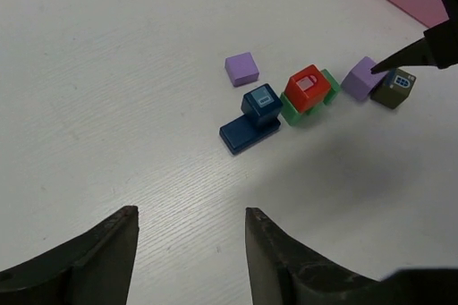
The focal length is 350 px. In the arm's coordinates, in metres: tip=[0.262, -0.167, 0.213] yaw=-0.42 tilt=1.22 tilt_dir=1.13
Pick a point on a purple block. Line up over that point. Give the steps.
Purple block: pixel (241, 69)
Spot straight below the gripper: (188, 261)
Gap right in the picture ≈ 0.056 m
Gap up in the picture ≈ 0.208 m
Picture right, in the arm's axes = (cos(yaw), sin(yaw)) = (cos(-0.42), sin(-0.42)) = (0.913, -0.408)
Picture up, in the arm's axes = (-sin(yaw), cos(yaw)) = (0.408, 0.913)
Move = gap right * picture right + gap up * picture up = 0.056 * (0.913, -0.408) + 0.208 * (0.408, 0.913) = (0.136, 0.167) m
New position = tip + move = (0.262, -0.167) + (0.136, 0.167) = (0.398, 0.000) m
Length of the move = sqrt(0.136^2 + 0.167^2) = 0.215 m
Already lined up (within 0.02 m)? 0.215 >= 0.02, so no
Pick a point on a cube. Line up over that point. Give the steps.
Cube: pixel (261, 105)
Spot straight below the gripper: (188, 261)
Gap right in the picture ≈ 0.069 m
Gap up in the picture ≈ 0.146 m
Picture right, in the arm's axes = (cos(yaw), sin(yaw)) = (cos(-0.42), sin(-0.42)) = (0.913, -0.408)
Picture up, in the arm's axes = (-sin(yaw), cos(yaw)) = (0.408, 0.913)
Move = gap right * picture right + gap up * picture up = 0.069 * (0.913, -0.408) + 0.146 * (0.408, 0.913) = (0.123, 0.105) m
New position = tip + move = (0.262, -0.167) + (0.123, 0.105) = (0.385, -0.062) m
Length of the move = sqrt(0.123^2 + 0.105^2) = 0.162 m
Already lined up (within 0.02 m)? 0.162 >= 0.02, so no
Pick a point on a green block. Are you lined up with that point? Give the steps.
Green block: pixel (335, 87)
Spot straight below the gripper: (188, 261)
Gap right in the picture ≈ 0.152 m
Gap up in the picture ≈ 0.176 m
Picture right, in the arm's axes = (cos(yaw), sin(yaw)) = (cos(-0.42), sin(-0.42)) = (0.913, -0.408)
Picture up, in the arm's axes = (-sin(yaw), cos(yaw)) = (0.408, 0.913)
Move = gap right * picture right + gap up * picture up = 0.152 * (0.913, -0.408) + 0.176 * (0.408, 0.913) = (0.211, 0.099) m
New position = tip + move = (0.262, -0.167) + (0.211, 0.099) = (0.473, -0.068) m
Length of the move = sqrt(0.211^2 + 0.099^2) = 0.233 m
Lined up (within 0.02 m)? 0.233 >= 0.02, so no
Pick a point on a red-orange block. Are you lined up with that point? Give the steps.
Red-orange block: pixel (308, 88)
Spot straight below the gripper: (188, 261)
Gap right in the picture ≈ 0.111 m
Gap up in the picture ≈ 0.155 m
Picture right, in the arm's axes = (cos(yaw), sin(yaw)) = (cos(-0.42), sin(-0.42)) = (0.913, -0.408)
Picture up, in the arm's axes = (-sin(yaw), cos(yaw)) = (0.408, 0.913)
Move = gap right * picture right + gap up * picture up = 0.111 * (0.913, -0.408) + 0.155 * (0.408, 0.913) = (0.165, 0.096) m
New position = tip + move = (0.262, -0.167) + (0.165, 0.096) = (0.427, -0.071) m
Length of the move = sqrt(0.165^2 + 0.096^2) = 0.191 m
Lined up (within 0.02 m)? 0.191 >= 0.02, so no
